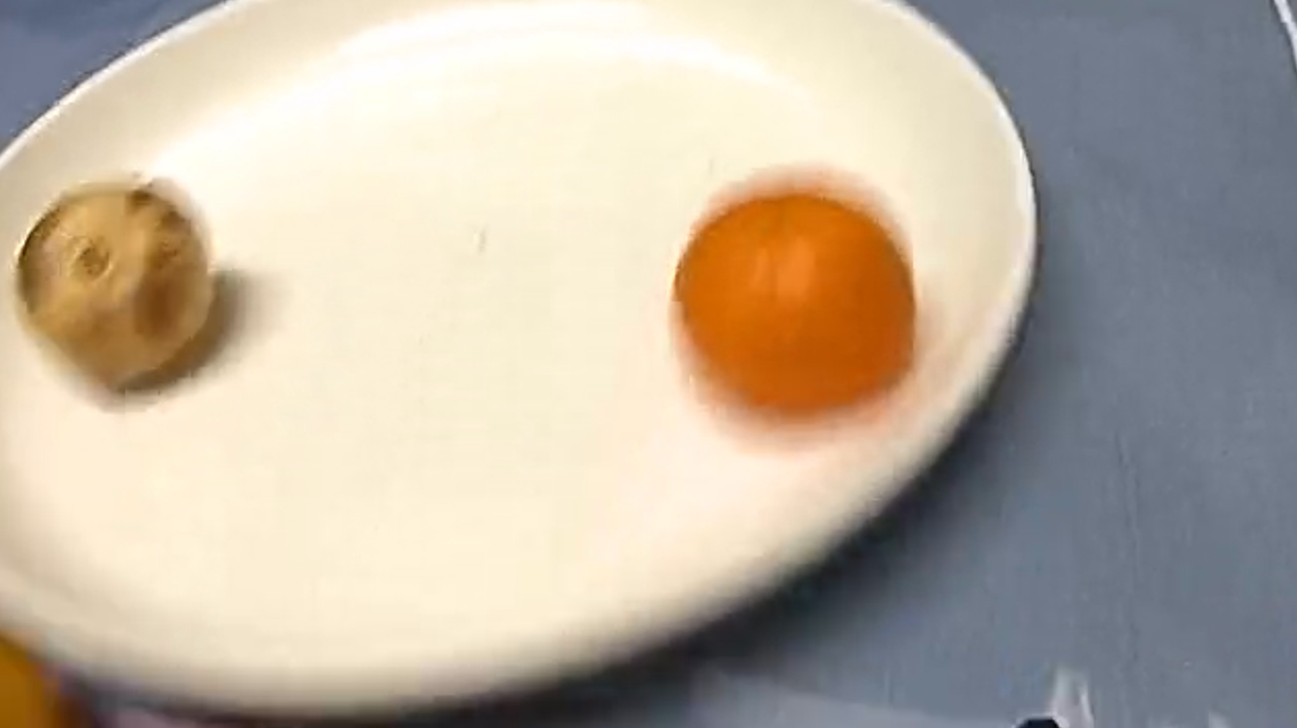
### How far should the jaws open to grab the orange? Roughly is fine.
2 in

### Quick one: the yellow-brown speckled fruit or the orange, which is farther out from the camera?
the yellow-brown speckled fruit

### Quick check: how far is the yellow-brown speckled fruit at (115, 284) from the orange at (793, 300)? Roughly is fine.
6 in

